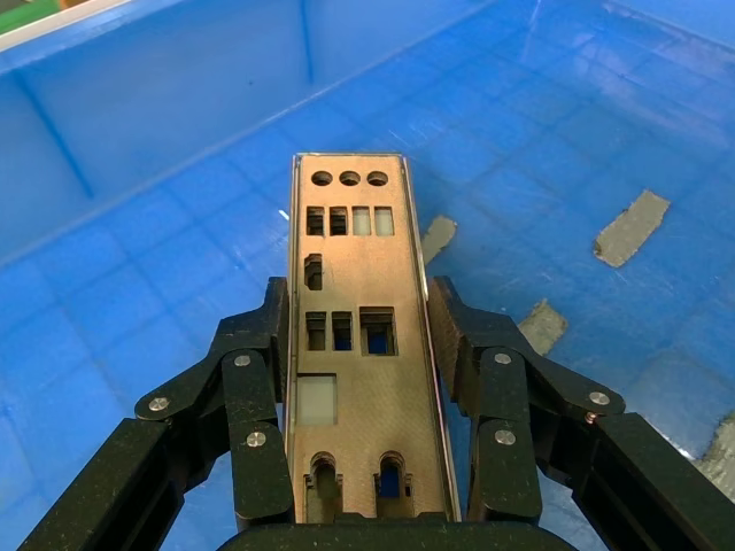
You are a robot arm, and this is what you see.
### depth from camera for the surface at (400, 300)
(Unit: cm)
16.4

### Is the surface at (36, 365) more remote from the camera than the surface at (263, 158)? Reply YES or NO.
NO

### which one closer to camera, the surface at (517, 379) or the surface at (41, 352)?
surface at (517, 379)

### So how far away from us is the surface at (666, 378) in this picture (cm)?
17.2

### How far do you reckon the surface at (400, 300) is from the surface at (517, 379) (cm)?
5.8

### distance the surface at (236, 304) and the surface at (41, 352)
(Unit: cm)
7.1

### what is distance of the surface at (236, 304) to the camera
(Unit: cm)
18.3

### What's the distance between the surface at (263, 158) and the surface at (666, 378) (cm)?
18.0

